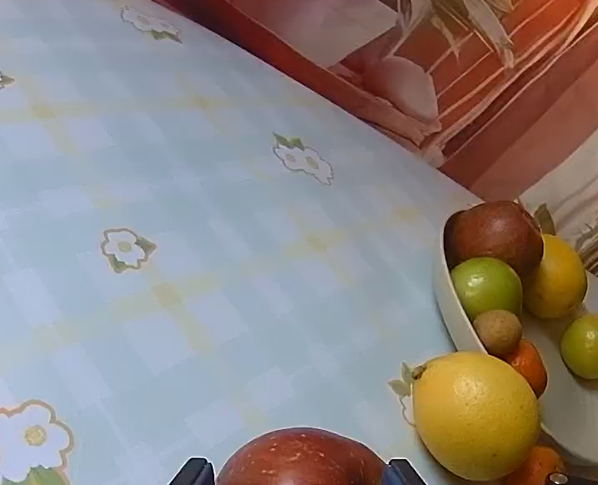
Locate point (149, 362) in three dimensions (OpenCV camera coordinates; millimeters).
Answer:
(-54, 42, 217)

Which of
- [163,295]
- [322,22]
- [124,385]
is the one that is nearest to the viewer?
[124,385]

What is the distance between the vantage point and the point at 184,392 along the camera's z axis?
0.218m

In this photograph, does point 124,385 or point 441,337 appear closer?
point 124,385

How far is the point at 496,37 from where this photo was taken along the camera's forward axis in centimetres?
54.4

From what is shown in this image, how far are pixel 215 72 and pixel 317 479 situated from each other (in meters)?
0.306

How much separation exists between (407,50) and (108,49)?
1.013 feet

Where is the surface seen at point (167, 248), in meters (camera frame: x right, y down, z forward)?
(-0.056, 0.002, 0.261)

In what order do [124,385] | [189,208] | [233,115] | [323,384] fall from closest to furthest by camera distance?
[124,385] → [323,384] → [189,208] → [233,115]

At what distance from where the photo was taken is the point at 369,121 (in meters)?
0.603

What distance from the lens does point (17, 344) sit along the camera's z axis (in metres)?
0.189

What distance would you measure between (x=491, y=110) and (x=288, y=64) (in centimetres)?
21.0

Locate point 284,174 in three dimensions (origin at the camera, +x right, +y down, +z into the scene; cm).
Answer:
(-0.8, -3.9, 35.7)

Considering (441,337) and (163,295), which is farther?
(441,337)

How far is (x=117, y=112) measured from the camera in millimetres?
303

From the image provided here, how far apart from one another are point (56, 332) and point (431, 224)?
0.294m

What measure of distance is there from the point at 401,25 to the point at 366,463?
46.5cm

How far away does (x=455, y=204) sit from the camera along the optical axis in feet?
1.607

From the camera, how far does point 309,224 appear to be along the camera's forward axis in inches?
13.33

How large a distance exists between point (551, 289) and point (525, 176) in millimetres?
294

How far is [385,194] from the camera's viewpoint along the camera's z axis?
0.423m

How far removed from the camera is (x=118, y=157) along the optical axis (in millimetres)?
280

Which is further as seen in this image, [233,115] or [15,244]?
[233,115]
